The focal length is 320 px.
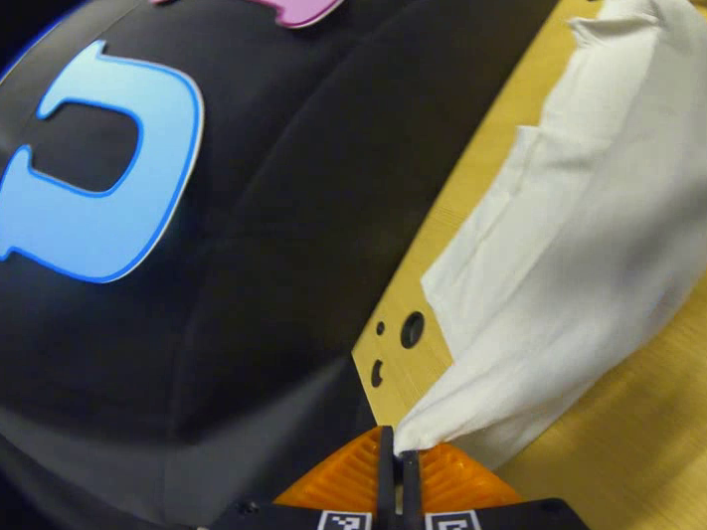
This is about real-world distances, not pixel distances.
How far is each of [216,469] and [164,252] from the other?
16.60 inches

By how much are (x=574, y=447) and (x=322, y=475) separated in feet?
0.645

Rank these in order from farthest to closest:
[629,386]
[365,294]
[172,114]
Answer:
[365,294] → [172,114] → [629,386]

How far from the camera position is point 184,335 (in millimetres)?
401

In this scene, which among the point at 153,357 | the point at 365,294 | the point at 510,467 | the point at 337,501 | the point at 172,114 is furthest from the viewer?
the point at 365,294

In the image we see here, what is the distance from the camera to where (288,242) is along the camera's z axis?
425mm

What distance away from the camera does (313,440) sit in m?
0.510

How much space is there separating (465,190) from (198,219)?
369 millimetres

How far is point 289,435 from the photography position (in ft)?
1.632

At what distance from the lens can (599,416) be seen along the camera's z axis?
0.487 feet

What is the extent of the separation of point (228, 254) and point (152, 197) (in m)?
0.131

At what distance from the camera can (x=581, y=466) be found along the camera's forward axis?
13.8cm

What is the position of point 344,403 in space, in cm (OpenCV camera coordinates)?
(-2.5, 29.9, 56.0)

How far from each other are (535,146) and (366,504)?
1.322ft

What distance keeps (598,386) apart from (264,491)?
56.1 cm

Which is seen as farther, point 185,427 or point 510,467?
point 185,427

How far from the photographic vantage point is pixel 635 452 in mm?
106

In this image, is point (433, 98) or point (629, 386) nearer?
point (629, 386)

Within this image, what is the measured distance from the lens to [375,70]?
350 mm

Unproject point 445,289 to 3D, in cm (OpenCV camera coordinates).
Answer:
(11.6, 3.5, 38.6)

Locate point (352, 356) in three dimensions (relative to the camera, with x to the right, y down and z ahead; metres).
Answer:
(-0.005, 0.198, 0.588)

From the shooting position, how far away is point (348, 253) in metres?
0.479
